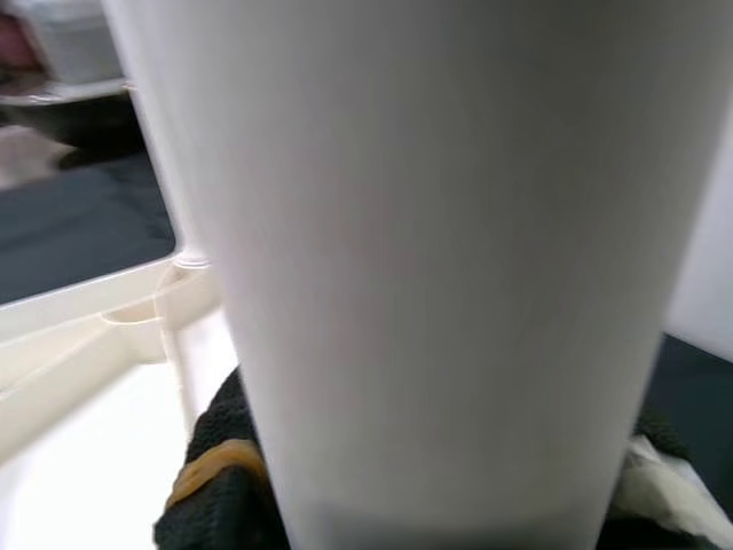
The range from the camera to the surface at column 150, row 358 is 0.27 meters.
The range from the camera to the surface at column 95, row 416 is 0.24 meters.
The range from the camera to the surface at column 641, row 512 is 0.06 meters.
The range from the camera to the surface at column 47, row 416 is 0.24 meters.
